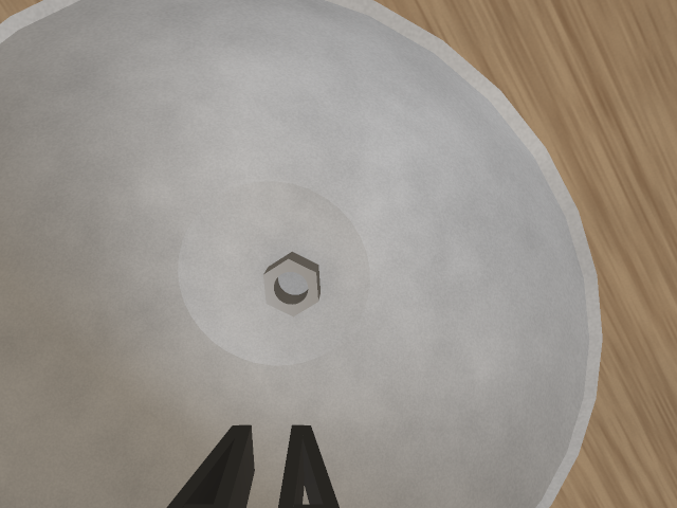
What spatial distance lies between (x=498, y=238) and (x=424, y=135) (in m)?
0.037

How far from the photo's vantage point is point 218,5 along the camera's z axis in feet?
0.417

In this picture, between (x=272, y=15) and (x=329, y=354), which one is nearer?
(x=272, y=15)

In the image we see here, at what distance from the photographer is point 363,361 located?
8.24 inches

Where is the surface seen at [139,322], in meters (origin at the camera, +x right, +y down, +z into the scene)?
(-0.076, 0.026, 0.206)

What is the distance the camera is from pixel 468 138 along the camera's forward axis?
5.62 inches

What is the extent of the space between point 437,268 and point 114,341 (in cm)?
12.2

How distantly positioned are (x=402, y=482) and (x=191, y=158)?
0.133 meters

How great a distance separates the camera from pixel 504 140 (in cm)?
12.6

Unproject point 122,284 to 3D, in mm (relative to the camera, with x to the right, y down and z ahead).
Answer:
(-80, 11, 201)

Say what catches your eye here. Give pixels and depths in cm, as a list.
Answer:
- bowl (243,178): 19.5 cm
- nut (287,298): 20.1 cm

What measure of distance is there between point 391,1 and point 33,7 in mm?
111

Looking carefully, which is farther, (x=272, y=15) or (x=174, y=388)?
(x=174, y=388)

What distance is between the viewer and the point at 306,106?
0.171 m

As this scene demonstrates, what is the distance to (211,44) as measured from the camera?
147 mm

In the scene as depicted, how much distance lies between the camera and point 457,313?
185 millimetres

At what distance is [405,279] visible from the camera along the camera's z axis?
0.652ft

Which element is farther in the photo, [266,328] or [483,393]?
[266,328]
